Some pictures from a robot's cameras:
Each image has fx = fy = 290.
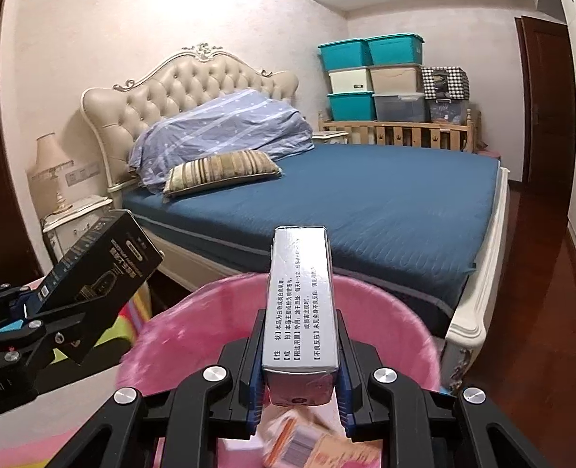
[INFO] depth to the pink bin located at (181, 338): 0.250 metres
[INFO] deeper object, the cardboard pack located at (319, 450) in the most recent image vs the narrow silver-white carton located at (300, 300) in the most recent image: the cardboard pack
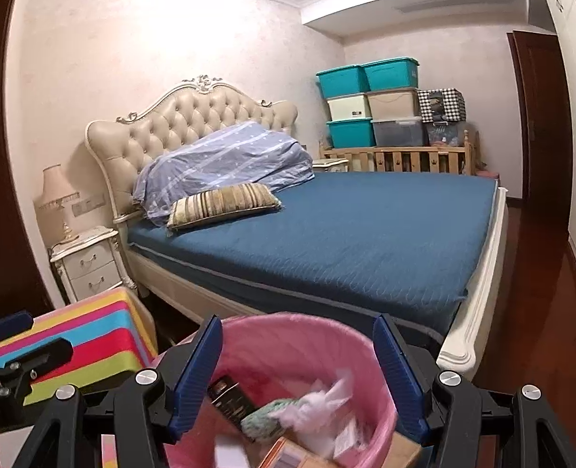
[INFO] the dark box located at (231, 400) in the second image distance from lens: 0.293 metres
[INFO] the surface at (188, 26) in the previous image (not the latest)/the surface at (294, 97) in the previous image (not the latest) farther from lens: the surface at (294, 97) in the previous image (not the latest)
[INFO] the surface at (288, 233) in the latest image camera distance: 1.089 metres
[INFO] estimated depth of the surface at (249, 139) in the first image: 1.830 metres
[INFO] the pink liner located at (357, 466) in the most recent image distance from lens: 0.140 metres
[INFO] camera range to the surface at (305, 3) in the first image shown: 2.832 metres
